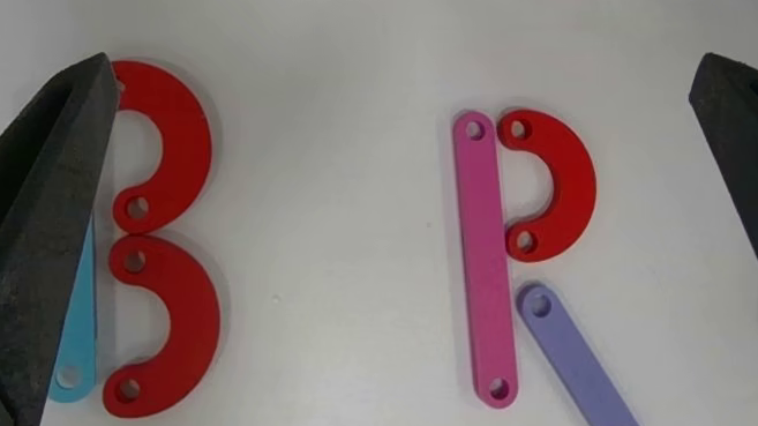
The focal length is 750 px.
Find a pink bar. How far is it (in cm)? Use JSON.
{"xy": [475, 149], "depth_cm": 33.7}
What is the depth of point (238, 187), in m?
0.323
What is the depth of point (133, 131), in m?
0.317
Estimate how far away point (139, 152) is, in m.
0.317
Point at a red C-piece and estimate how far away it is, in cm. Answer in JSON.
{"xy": [541, 236], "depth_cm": 33.8}
